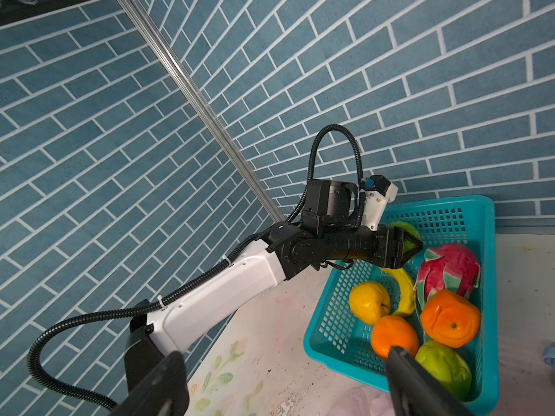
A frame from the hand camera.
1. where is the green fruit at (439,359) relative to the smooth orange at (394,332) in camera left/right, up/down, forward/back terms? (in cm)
Right by 3 centimetres / down by 0 centimetres / back by 8 centimetres.
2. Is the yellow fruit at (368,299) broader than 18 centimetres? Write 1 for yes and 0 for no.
0
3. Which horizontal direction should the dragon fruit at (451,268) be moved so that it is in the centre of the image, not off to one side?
Left.
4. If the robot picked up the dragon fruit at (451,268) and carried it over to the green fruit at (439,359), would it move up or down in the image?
Down.
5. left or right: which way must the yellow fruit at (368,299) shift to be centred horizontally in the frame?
Left.
